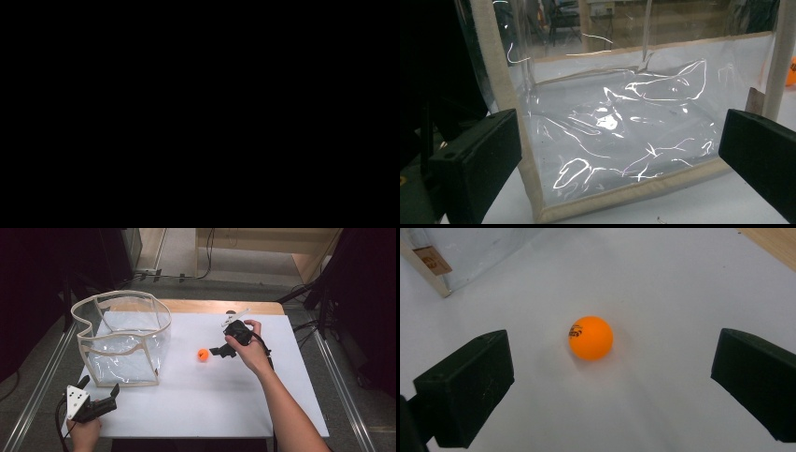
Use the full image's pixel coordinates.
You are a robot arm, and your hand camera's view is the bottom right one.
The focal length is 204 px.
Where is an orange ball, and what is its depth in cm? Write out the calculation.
Pixel: (590, 338)
Edge pixels: (568, 338), (613, 338)
Apparent size = 613 - 568 = 45 px
Actual size ≈ 3.8 cm
Distance from the camera = focal length × actual size / apparent size = 204 × 3.8 / 45 = 17.2 cm
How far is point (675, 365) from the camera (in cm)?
19.0
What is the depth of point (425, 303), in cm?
23.9
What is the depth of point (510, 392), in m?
0.193
